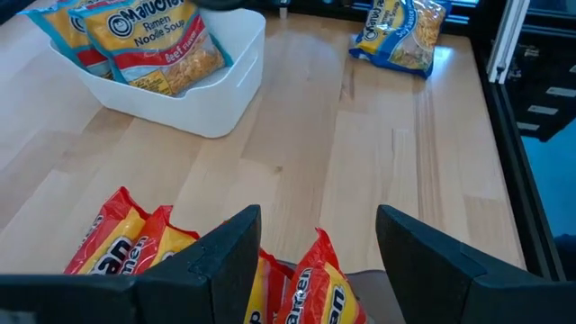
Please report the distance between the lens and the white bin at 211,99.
~11.0 inches

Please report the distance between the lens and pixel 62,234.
~10.3 inches

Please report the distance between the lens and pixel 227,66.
~15.4 inches

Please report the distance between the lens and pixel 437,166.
~12.5 inches

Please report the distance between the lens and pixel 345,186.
~11.8 inches

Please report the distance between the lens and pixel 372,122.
~13.8 inches

